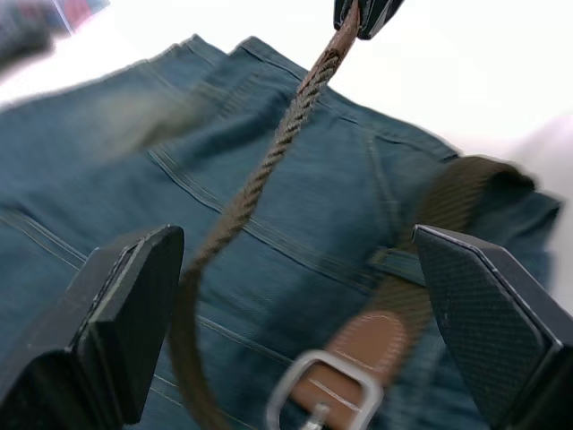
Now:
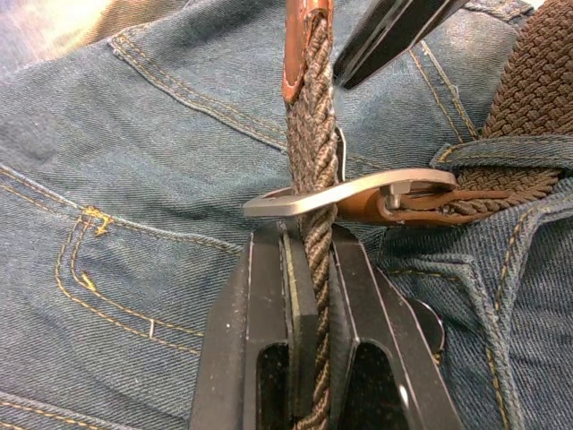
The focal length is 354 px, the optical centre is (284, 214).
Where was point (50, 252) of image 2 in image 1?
hidden
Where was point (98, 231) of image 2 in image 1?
hidden
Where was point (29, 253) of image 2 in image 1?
hidden
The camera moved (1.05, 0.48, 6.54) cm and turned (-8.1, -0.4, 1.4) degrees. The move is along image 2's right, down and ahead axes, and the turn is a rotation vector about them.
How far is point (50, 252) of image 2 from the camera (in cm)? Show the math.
Same point in image 1: hidden, so can't triangulate
Estimated depth ~ 14.0 cm
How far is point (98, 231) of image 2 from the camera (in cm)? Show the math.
Same point in image 1: hidden, so can't triangulate
Estimated depth ~ 14.1 cm
